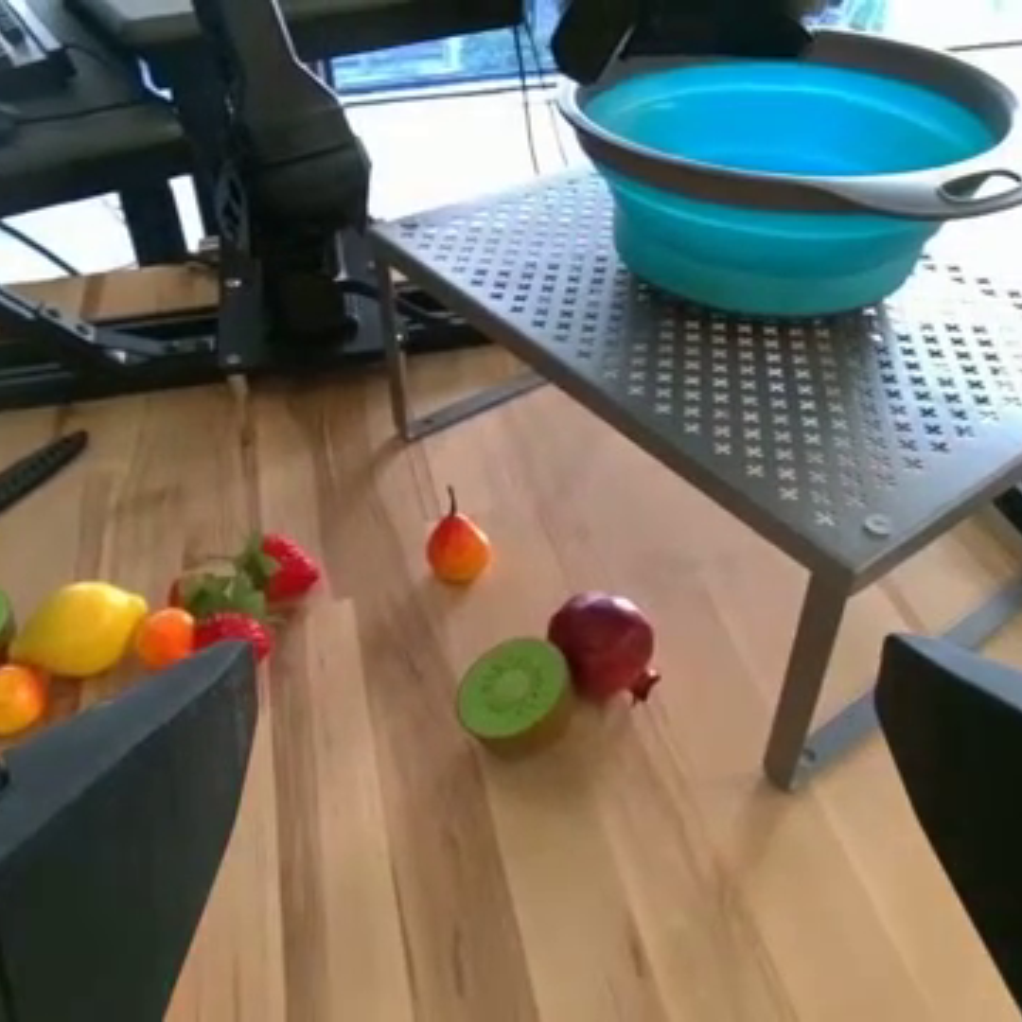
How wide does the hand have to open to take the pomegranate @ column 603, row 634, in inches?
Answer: 1.6 inches, roughly.
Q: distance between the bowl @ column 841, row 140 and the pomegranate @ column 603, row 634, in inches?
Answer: They're about 11.2 inches apart.
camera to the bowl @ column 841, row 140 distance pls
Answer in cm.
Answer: 46.8 centimeters from the camera.
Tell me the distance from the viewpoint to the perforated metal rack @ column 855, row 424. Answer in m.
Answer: That's 0.348 meters.
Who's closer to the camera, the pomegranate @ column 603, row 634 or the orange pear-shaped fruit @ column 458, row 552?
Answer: Closer: the pomegranate
